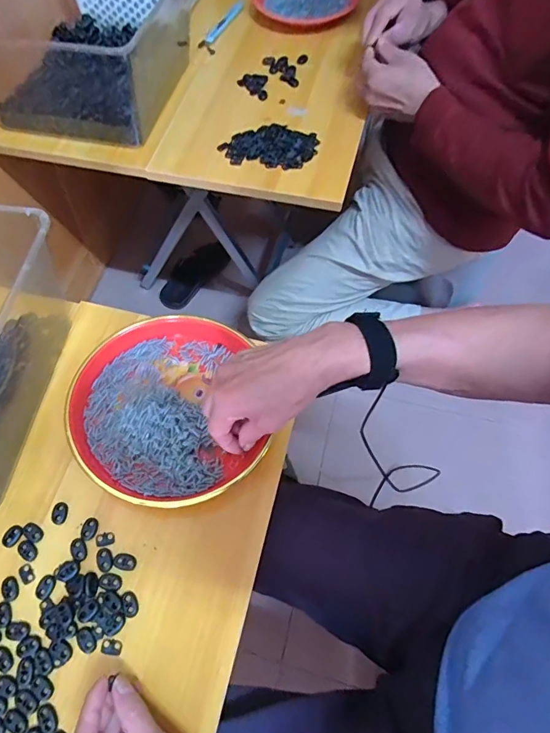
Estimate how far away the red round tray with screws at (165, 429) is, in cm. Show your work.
Endpoints: (68, 438), (270, 438)
True size ≈ 21.6 cm
Size in pixels = 270 - 68 = 202 px
Focal length ≈ 450 px
Distance = focal length × true size / size in pixels = 450 × 21.6 / 202 = 48.1 cm
